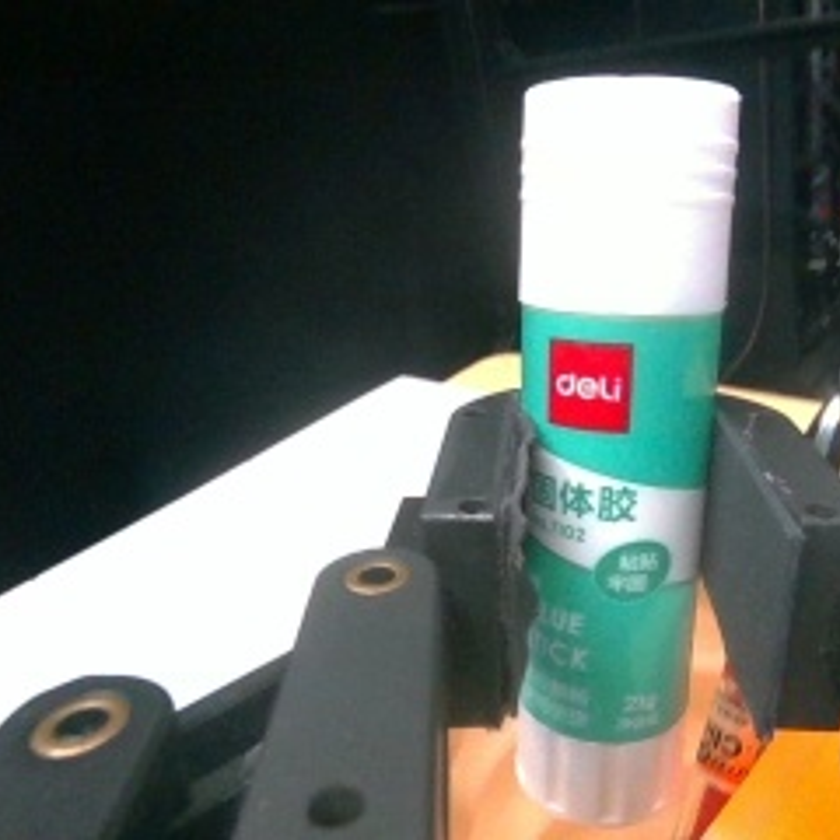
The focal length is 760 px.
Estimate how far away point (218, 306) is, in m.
0.89
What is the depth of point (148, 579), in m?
0.36
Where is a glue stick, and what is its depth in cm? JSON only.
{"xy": [628, 134], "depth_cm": 7.7}
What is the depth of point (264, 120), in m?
0.93
